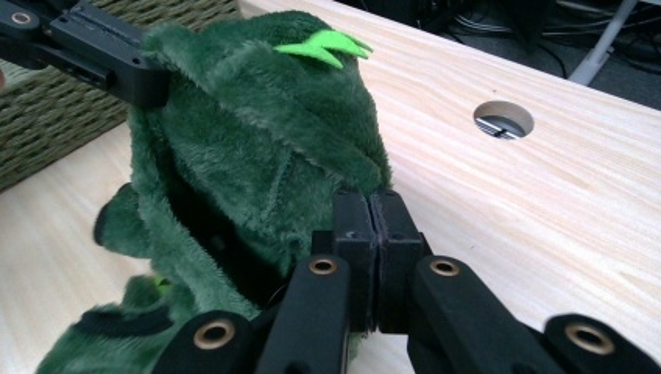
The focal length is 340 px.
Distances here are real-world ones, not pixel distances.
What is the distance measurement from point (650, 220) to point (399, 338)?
0.191m

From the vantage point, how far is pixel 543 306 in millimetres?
202

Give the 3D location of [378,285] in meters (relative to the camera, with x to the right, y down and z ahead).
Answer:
(0.011, 0.023, 0.078)

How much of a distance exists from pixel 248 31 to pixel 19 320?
0.258m

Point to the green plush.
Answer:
[258, 148]

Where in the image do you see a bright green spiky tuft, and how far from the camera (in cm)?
(323, 44), 9.7 cm

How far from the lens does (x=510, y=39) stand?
1.527m

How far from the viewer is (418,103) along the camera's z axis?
0.320 metres

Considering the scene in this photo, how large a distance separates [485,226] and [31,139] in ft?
1.238

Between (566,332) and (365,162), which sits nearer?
(566,332)

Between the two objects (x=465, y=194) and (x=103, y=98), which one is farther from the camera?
(x=103, y=98)

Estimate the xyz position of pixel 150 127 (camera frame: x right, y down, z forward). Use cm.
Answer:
(-7.8, -2.6, 14.6)

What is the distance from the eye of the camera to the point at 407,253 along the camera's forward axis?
0.073 meters

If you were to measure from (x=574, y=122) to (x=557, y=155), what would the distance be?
1.78 inches

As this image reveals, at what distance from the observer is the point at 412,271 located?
0.242ft

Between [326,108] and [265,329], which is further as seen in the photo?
[326,108]

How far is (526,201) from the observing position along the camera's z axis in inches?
9.70

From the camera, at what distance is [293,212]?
110 millimetres

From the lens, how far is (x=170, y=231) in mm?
141
